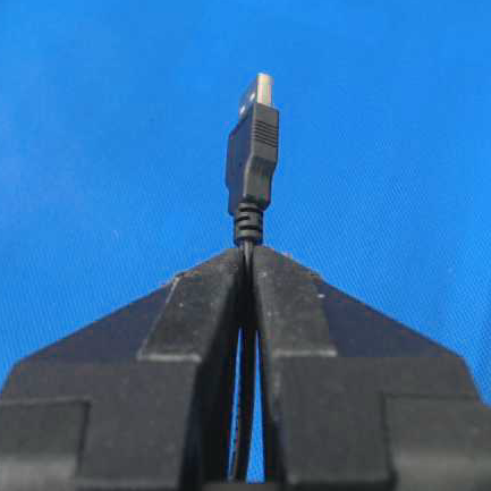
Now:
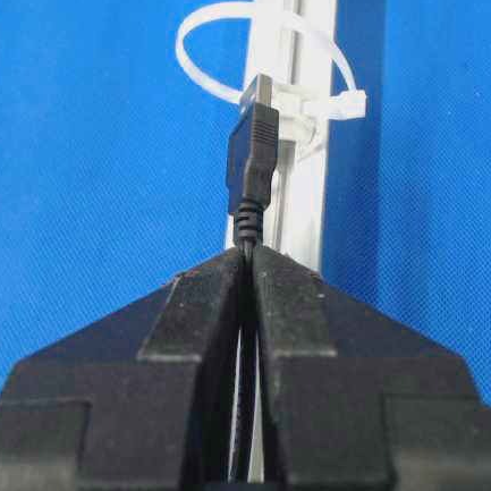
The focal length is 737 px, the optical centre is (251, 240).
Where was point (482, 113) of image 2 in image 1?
out of view
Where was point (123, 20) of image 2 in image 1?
[384, 242]
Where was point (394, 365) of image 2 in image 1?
on the gripper
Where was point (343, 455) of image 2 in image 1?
on the gripper
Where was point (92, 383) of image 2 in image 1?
on the gripper
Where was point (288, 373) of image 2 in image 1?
on the gripper
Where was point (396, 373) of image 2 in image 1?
on the gripper
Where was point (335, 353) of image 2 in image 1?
on the gripper
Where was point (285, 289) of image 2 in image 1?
on the gripper
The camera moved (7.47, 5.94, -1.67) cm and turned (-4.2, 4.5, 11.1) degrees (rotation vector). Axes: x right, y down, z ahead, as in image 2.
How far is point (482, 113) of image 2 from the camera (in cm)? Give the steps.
Match in image 1: out of view, so can't triangulate
Estimated depth ~ 28.0 cm
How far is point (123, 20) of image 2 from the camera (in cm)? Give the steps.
Match in image 1: (384, 242)
Lens distortion: small
Without the rotation = (384, 242) rotated by (4.2, -4.5, -11.1) degrees = (318, 169)
Shift in x = 318 - 123 = 195 px
Pixels from centre = 318 - 251 = 67 px
Depth = (focal length * move right - pixels from centre * move ahead) / shift = (737 * 7.47 - 67 * (-1.67)) / 195 = (5505.39 - (-111.89)) / 195 = 5617.28 / 195 = 28.8 cm
